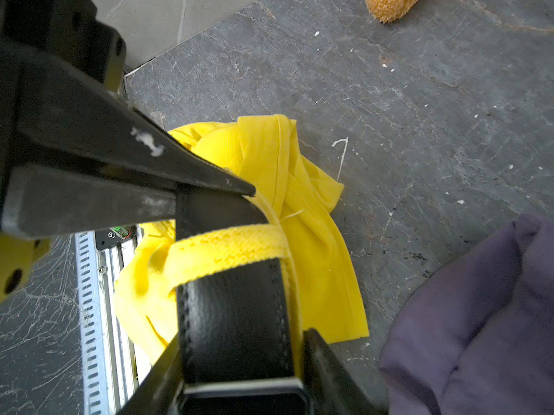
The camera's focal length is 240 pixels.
To reach the cloth located at (494, 343), how far do I go left or right, up or down, forward or back?
A: 23.0 cm right / 12.3 cm up / 8.5 cm forward
B: 23.0 cm left / 12.3 cm down / 8.5 cm forward
C: 23.0 cm right / 12.3 cm down / 8.5 cm forward
D: 23.0 cm left / 12.3 cm up / 8.5 cm forward

C

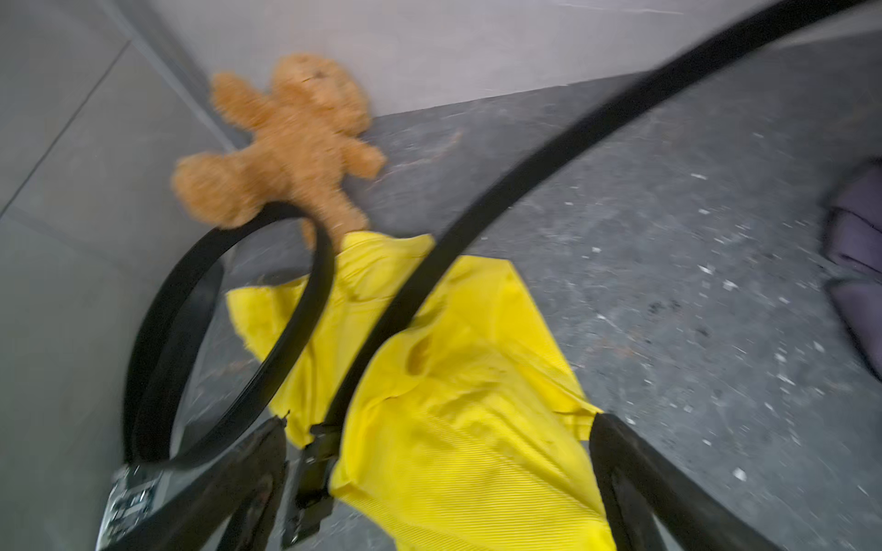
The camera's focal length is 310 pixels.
To reach the teddy bear located at (304, 123), how far do I go left or right, up or down, forward or back?
A: 18.1 cm right / 5.8 cm down / 38.3 cm forward
B: 18.1 cm left / 5.8 cm up / 38.3 cm forward
C: 18.1 cm left / 5.8 cm down / 38.3 cm forward
D: 18.1 cm right / 5.8 cm up / 38.3 cm forward

B

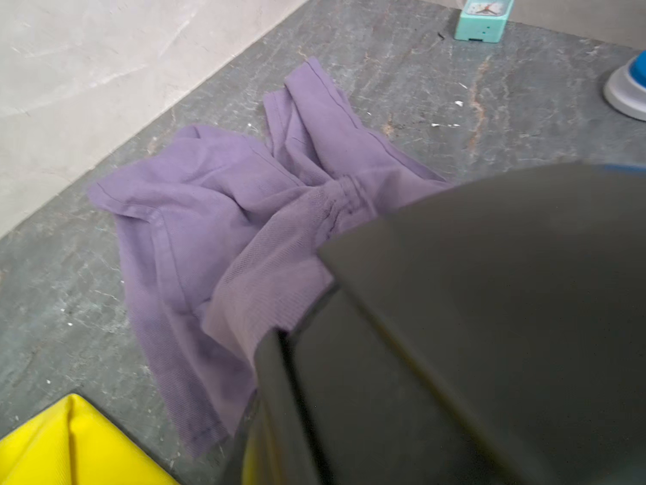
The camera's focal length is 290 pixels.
To reach the yellow garment located at (66, 466), how far do I go left or right, up or down, forward or back?
A: 19.8 cm right / 19.4 cm up / 8.5 cm forward
B: 19.8 cm right / 19.4 cm down / 8.5 cm forward
C: 19.8 cm left / 19.4 cm down / 8.5 cm forward
D: 19.8 cm left / 19.4 cm up / 8.5 cm forward

C

